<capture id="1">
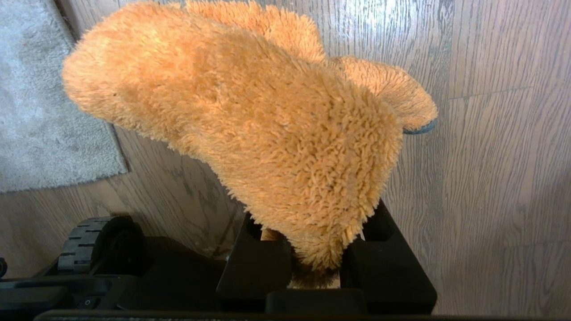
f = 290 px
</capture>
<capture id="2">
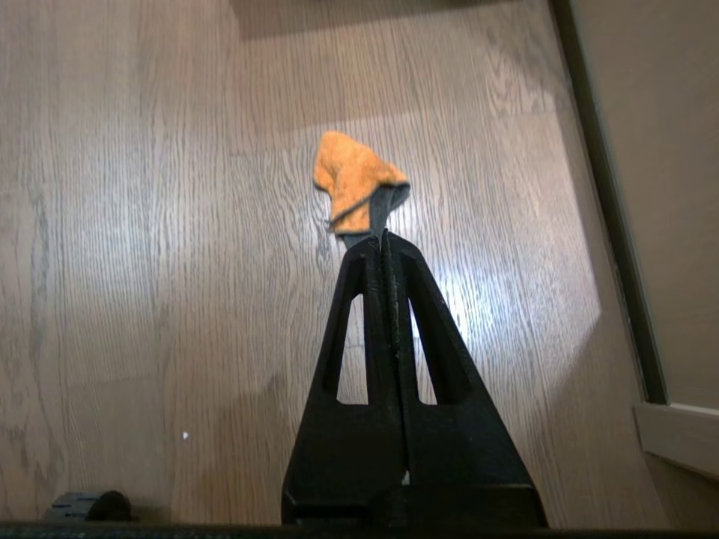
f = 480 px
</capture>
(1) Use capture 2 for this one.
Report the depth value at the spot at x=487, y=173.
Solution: about 699 mm
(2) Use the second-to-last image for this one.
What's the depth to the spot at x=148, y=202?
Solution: about 519 mm
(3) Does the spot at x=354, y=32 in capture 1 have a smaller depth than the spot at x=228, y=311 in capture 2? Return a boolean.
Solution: true
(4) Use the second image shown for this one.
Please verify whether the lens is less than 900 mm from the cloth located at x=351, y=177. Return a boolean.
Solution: true
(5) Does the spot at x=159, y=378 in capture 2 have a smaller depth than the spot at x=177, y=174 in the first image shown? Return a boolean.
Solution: false
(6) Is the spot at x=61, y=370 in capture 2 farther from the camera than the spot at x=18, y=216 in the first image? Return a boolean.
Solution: true
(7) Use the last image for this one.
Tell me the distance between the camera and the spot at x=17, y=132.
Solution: about 705 mm
